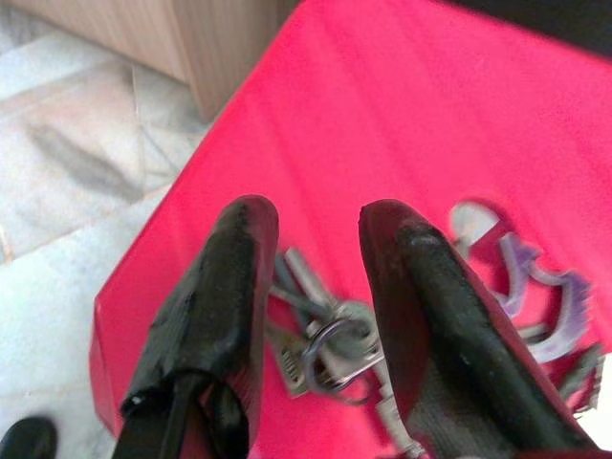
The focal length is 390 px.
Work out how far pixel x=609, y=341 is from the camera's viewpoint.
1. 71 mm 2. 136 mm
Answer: 2. 136 mm
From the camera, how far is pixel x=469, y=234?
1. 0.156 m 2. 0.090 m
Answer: 1. 0.156 m
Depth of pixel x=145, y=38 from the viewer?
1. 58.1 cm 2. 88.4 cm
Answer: 1. 58.1 cm
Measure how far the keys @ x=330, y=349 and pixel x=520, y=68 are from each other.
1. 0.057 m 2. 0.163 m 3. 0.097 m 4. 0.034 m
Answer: 2. 0.163 m
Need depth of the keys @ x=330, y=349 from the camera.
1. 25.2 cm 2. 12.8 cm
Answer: 2. 12.8 cm
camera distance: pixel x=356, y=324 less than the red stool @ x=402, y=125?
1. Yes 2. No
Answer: 1. Yes
